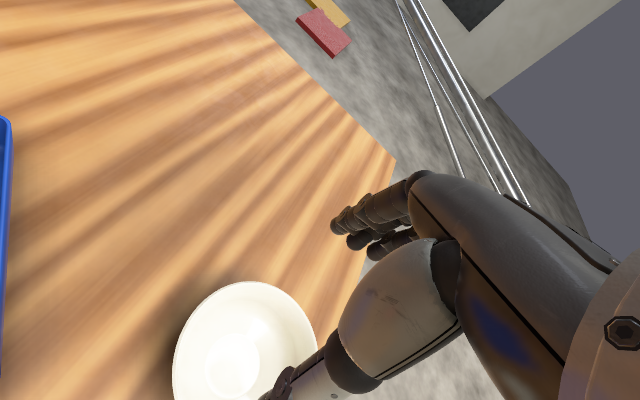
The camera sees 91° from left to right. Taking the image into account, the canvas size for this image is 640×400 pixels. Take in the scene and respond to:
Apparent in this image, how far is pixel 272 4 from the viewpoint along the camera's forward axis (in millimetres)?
2338

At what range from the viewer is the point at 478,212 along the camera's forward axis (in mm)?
76

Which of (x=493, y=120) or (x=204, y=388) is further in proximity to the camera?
(x=493, y=120)

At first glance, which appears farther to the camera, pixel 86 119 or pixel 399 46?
pixel 399 46

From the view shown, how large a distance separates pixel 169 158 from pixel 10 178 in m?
0.144

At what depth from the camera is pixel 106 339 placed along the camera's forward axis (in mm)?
262

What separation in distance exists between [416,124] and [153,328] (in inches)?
116.40

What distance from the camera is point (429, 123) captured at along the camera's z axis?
3143 millimetres

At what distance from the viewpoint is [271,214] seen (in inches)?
16.90

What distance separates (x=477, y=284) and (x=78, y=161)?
37.6 cm

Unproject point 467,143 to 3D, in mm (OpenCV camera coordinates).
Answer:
(1684, -645, 3576)

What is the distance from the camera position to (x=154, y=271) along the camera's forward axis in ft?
1.012

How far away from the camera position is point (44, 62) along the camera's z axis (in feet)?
1.118

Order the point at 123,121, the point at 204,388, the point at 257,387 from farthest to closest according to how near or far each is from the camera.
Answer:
the point at 123,121 → the point at 257,387 → the point at 204,388

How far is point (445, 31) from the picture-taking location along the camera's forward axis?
4.789 m

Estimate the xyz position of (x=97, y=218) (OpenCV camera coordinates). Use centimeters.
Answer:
(-21.3, 1.8, 30.0)

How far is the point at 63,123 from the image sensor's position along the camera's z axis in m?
0.323

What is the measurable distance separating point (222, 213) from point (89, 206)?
5.20 inches

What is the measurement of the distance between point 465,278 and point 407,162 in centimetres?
248.3

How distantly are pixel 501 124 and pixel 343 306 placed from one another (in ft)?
18.764

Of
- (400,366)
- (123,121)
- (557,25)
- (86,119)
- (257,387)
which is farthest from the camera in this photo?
(557,25)

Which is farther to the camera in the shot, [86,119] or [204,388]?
[86,119]

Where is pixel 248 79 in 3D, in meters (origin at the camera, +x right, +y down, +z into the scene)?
(-0.123, -0.207, 0.538)
